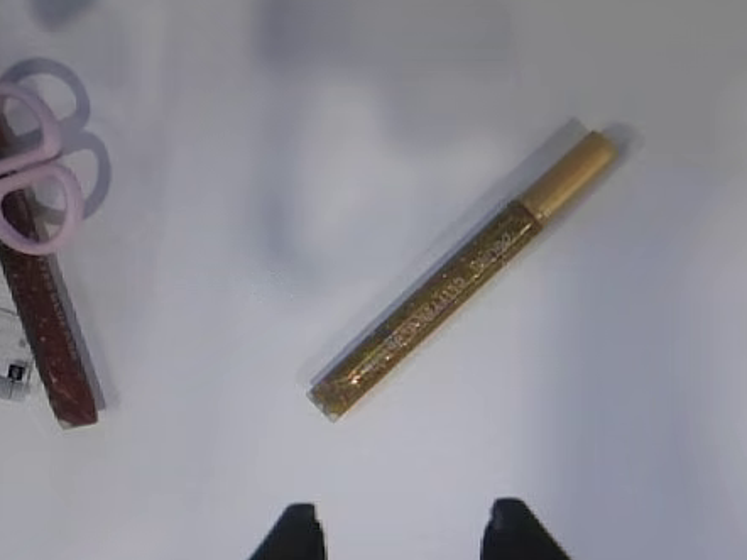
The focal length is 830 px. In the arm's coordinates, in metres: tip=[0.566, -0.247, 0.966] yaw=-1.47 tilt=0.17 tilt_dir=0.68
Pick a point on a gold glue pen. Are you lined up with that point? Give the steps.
Gold glue pen: pixel (462, 283)
Where the gripper would land: (433, 291)
Gap right in the picture ≈ 0.010 m
Gap up in the picture ≈ 0.003 m
Picture right, in the arm's axes = (cos(yaw), sin(yaw)) = (cos(-1.47), sin(-1.47)) = (0.101, -0.995)
Picture up, in the arm's axes = (-sin(yaw), cos(yaw)) = (0.995, 0.101)
Move = gap right × picture right + gap up × picture up = 0.010 × (0.101, -0.995) + 0.003 × (0.995, 0.101) = (0.004, -0.010) m
Target = tip + move = (0.566, -0.247) + (0.004, -0.010) = (0.570, -0.257) m
Distance to move = √(0.004² + (-0.010)²) = 0.011 m
Lined up (within 0.02 m)? 0.011 < 0.02, so yes
